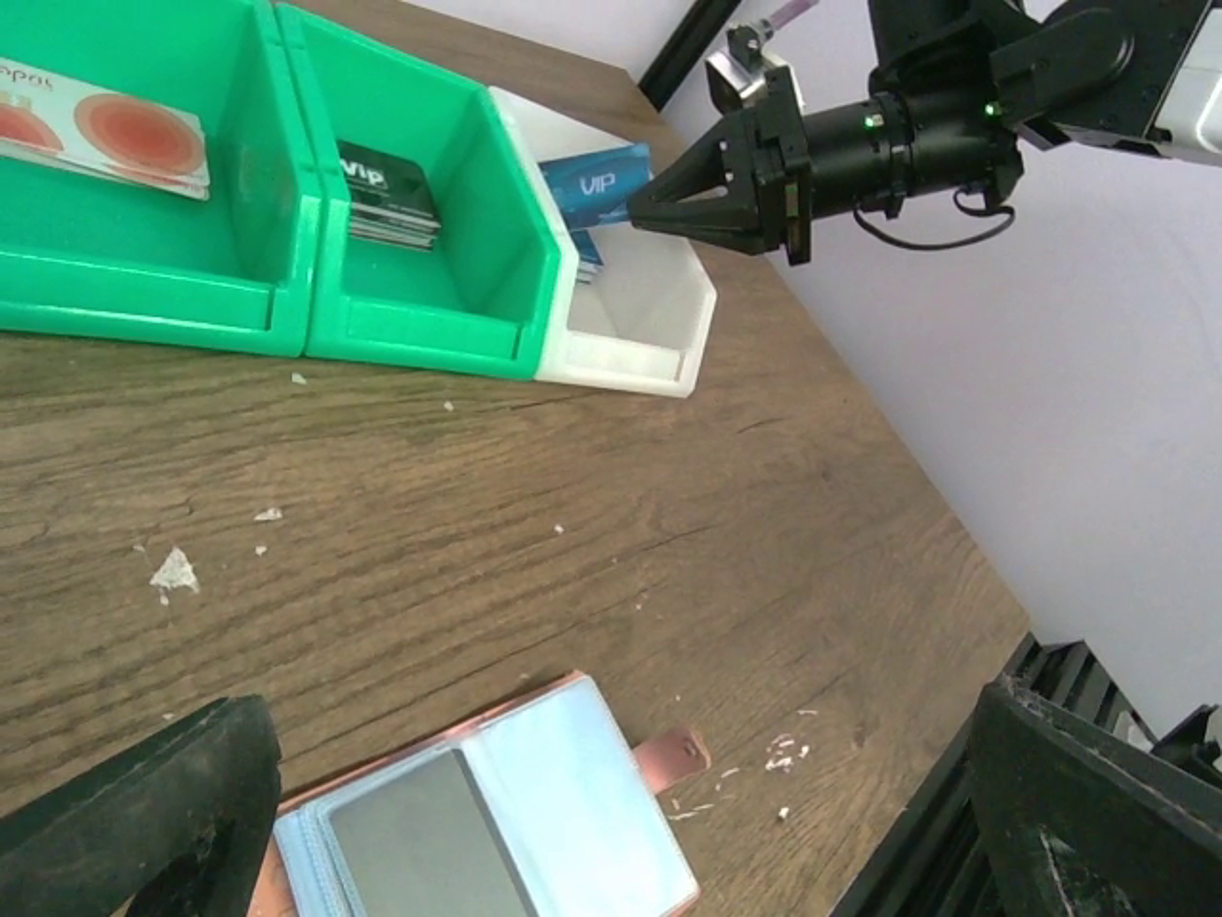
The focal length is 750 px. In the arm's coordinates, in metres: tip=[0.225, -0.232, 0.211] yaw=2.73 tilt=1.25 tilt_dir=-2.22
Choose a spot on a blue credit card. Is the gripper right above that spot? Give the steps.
Blue credit card: at (592, 186)
Spot straight below the gripper: below the picture
Offset right in the picture ~ 0.059 m
Offset up in the picture ~ 0.395 m
Picture right, in the arm's axes = (cos(yaw), sin(yaw)) = (cos(2.73), sin(2.73)) = (-0.916, 0.400)
Picture up, in the arm's axes = (-sin(yaw), cos(yaw)) = (-0.400, -0.916)
Move = offset right * picture right + offset up * picture up = 0.059 * (-0.916, 0.400) + 0.395 * (-0.400, -0.916) = (-0.212, -0.338) m
Goal = tip + move = (0.225, -0.232) + (-0.212, -0.338) = (0.013, -0.570) m
Length of the move = sqrt((-0.212)**2 + (-0.338)**2) = 0.399 m
Lined up (within 0.02 m)? 0.399 >= 0.02, so no
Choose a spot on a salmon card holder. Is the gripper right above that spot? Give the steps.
Salmon card holder: at (524, 812)
Spot straight below the gripper: below the picture
Offset right in the picture ~ 0.082 m
Offset up in the picture ~ 0.054 m
Picture right, in the arm's axes = (cos(yaw), sin(yaw)) = (cos(2.73), sin(2.73)) = (-0.916, 0.400)
Picture up, in the arm's axes = (-sin(yaw), cos(yaw)) = (-0.400, -0.916)
Move = offset right * picture right + offset up * picture up = 0.082 * (-0.916, 0.400) + 0.054 * (-0.400, -0.916) = (-0.097, -0.017) m
Goal = tip + move = (0.225, -0.232) + (-0.097, -0.017) = (0.128, -0.249) m
Length of the move = sqrt((-0.097)**2 + (-0.017)**2) = 0.098 m
Lined up (within 0.02 m)? 0.098 >= 0.02, so no
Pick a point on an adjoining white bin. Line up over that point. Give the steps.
Adjoining white bin: at (655, 285)
Spot straight below the gripper: below the picture
Offset right in the picture ~ 0.128 m
Offset up in the picture ~ 0.382 m
Picture right, in the arm's axes = (cos(yaw), sin(yaw)) = (cos(2.73), sin(2.73)) = (-0.916, 0.400)
Picture up, in the arm's axes = (-sin(yaw), cos(yaw)) = (-0.400, -0.916)
Move = offset right * picture right + offset up * picture up = 0.128 * (-0.916, 0.400) + 0.382 * (-0.400, -0.916) = (-0.270, -0.299) m
Goal = tip + move = (0.225, -0.232) + (-0.270, -0.299) = (-0.045, -0.531) m
Length of the move = sqrt((-0.270)**2 + (-0.299)**2) = 0.403 m
Lined up before moving (within 0.02 m)? 0.403 >= 0.02, so no
